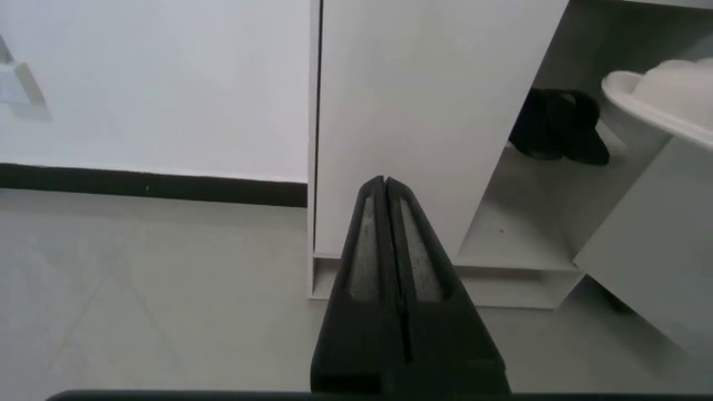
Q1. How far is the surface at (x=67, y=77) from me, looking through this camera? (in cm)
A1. 63.8 cm

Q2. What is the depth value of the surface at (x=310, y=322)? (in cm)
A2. 63.6 cm

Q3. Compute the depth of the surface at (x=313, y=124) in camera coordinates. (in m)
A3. 0.398 m

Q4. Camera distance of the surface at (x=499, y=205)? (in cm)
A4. 70.2 cm

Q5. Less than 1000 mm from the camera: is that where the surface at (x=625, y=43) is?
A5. yep

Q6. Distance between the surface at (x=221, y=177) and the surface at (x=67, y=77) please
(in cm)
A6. 30.9 cm

